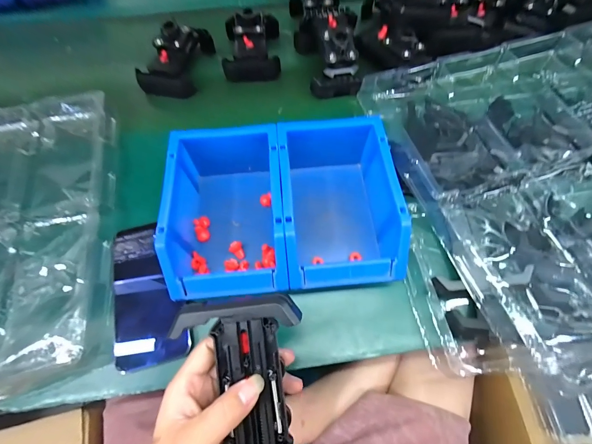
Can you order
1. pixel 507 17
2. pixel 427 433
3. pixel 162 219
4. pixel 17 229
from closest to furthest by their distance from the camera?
pixel 162 219, pixel 17 229, pixel 427 433, pixel 507 17

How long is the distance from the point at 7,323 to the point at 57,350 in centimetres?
8.3

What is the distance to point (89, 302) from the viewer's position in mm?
322

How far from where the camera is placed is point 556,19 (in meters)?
0.486

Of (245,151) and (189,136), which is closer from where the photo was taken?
(189,136)

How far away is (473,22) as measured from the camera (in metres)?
0.506

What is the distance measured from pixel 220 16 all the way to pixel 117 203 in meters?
0.404

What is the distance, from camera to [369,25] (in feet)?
1.875

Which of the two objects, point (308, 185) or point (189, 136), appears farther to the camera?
point (308, 185)

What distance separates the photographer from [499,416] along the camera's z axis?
461mm

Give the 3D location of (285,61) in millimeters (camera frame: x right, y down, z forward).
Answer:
(-18, -278, 505)

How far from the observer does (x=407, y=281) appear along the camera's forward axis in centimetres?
32.7

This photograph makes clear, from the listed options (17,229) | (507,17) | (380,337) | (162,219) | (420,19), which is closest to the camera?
(162,219)

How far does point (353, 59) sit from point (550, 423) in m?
0.582

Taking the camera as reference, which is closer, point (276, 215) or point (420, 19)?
point (276, 215)

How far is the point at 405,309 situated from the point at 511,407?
292mm

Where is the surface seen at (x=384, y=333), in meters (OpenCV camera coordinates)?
(0.097, 0.121, 0.316)

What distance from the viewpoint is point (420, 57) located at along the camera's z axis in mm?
452

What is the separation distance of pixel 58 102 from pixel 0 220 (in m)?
0.206

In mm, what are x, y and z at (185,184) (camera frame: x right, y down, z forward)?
(-128, -43, 338)

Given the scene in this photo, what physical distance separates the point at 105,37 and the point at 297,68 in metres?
0.525

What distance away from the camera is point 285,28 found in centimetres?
57.1

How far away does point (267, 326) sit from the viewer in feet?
0.746
